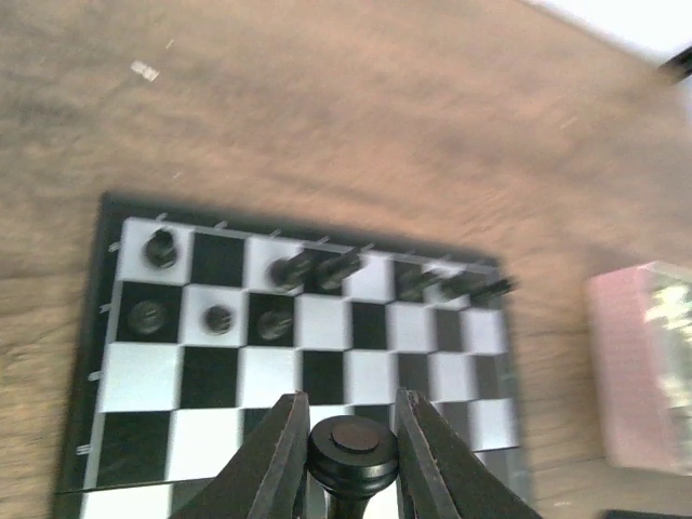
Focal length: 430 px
How far away does the point at 216,72 sit from the point where this was shot in inches? Roughly is fine. Tell me briefly. -> About 11in from the camera.
Need the farther of the point at 108,170 and the point at 98,370 from the camera. Tell me briefly. -> That's the point at 108,170.
How much distance separates the camera from the point at 16,361 in inches? Roughly is fine. Tell me briefly. -> 8in, roughly.
